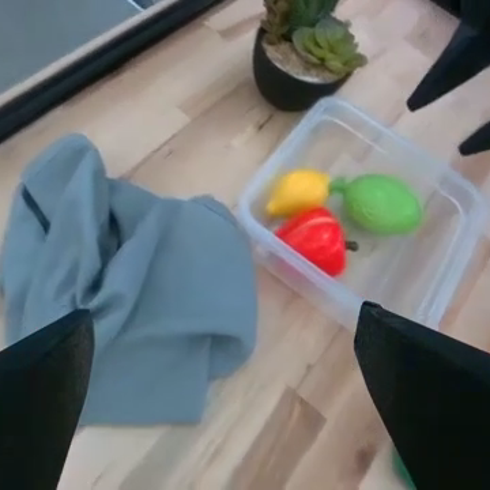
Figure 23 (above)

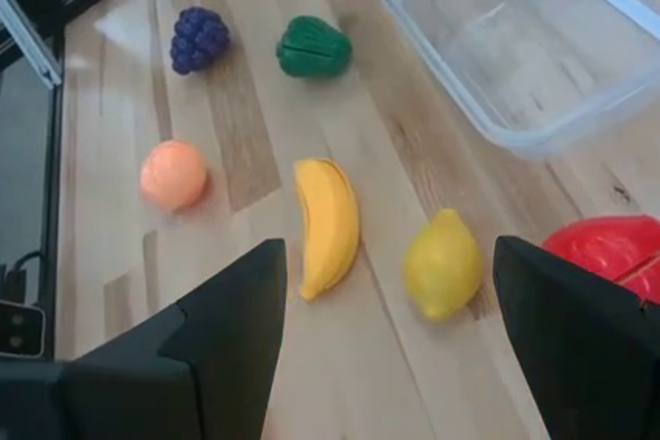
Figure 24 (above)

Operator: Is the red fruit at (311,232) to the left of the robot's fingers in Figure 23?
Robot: No.
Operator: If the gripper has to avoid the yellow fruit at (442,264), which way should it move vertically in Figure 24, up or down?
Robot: Up.
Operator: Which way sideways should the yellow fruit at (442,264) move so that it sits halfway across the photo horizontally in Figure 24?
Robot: Left.
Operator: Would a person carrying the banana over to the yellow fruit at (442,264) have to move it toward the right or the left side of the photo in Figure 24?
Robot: Right.
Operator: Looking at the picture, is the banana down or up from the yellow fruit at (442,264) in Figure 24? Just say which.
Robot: Up.
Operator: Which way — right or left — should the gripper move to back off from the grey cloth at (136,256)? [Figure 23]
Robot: Right.
